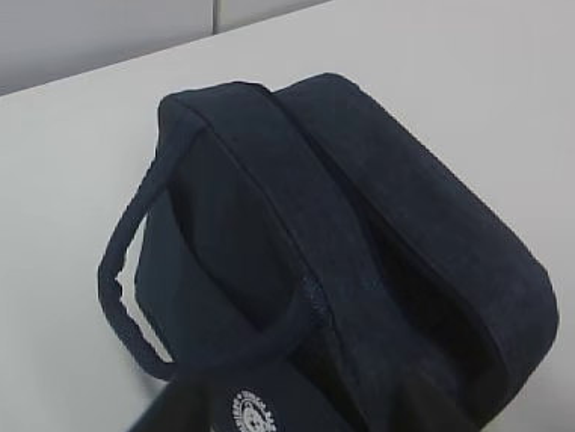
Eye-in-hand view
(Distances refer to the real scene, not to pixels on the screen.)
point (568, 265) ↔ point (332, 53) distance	27.7 centimeters
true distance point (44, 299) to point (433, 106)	36.6 centimeters
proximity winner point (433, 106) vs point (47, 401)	Point (47, 401)
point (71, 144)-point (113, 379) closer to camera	Point (113, 379)
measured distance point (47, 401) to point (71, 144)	20.7 centimeters
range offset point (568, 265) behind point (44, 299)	7.6 centimeters
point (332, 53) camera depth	68.0 centimeters
